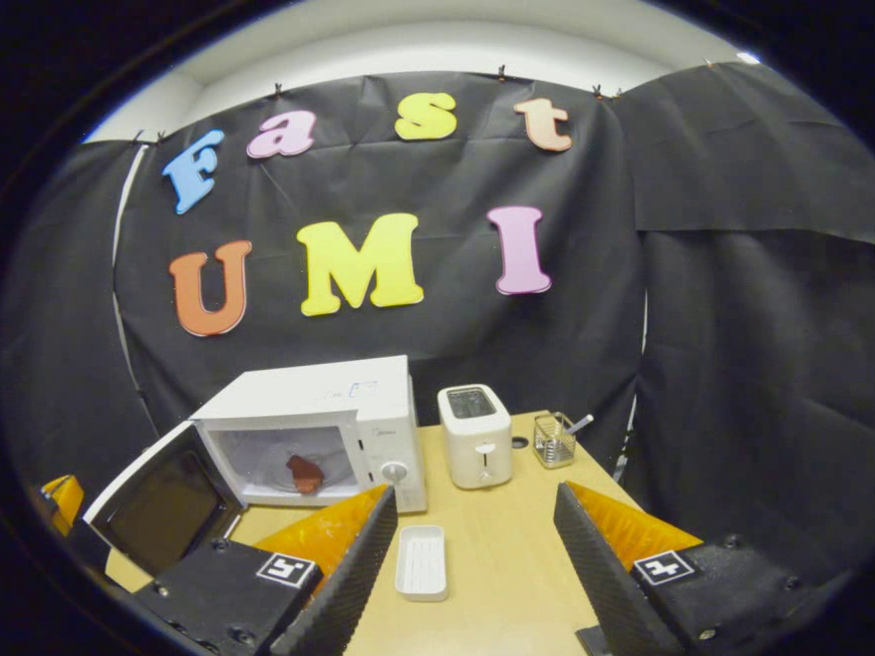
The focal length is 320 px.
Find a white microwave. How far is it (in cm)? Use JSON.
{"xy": [340, 398], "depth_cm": 50.2}
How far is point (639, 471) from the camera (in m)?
1.115
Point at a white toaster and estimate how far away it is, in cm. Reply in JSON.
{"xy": [474, 434], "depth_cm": 57.1}
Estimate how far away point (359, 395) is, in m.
0.512
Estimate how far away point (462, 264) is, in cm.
88.1
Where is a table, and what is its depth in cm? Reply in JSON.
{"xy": [499, 598], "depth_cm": 34.3}
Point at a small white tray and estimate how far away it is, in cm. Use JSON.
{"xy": [423, 561], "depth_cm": 40.6}
